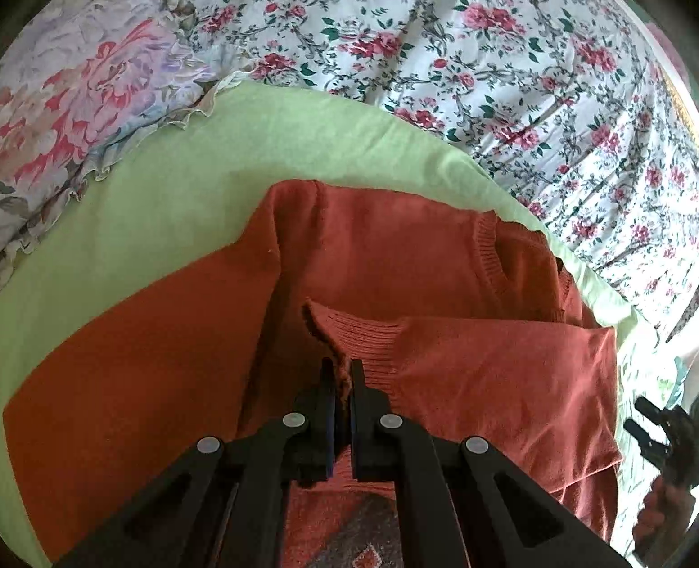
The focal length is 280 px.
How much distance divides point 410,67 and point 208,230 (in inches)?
9.25

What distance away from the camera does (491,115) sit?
0.22 m

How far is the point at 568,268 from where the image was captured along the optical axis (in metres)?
0.28

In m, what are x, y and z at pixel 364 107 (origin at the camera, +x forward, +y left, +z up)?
(0.241, -0.016, 0.179)

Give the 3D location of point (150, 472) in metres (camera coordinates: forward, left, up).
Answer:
(0.085, 0.097, -0.091)

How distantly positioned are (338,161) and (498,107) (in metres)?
0.18

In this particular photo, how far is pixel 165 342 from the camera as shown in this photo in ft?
0.38

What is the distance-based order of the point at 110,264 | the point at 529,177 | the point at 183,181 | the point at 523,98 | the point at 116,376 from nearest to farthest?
the point at 116,376 < the point at 110,264 < the point at 183,181 < the point at 523,98 < the point at 529,177

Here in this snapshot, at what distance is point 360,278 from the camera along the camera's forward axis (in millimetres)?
177

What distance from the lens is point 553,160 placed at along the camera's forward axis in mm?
225

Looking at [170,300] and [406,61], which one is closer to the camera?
[170,300]

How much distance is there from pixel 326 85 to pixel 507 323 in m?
0.28

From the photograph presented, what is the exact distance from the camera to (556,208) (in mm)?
268

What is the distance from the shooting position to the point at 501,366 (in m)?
0.17

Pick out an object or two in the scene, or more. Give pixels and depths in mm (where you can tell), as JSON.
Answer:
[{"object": "light green sheet", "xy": [168, 182], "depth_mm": 162}, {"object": "floral bedspread", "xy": [483, 74]}, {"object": "ruffled floral pillow", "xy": [69, 105]}]

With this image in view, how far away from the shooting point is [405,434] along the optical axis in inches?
2.65

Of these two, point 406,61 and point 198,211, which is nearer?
point 198,211

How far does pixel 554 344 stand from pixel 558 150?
207mm
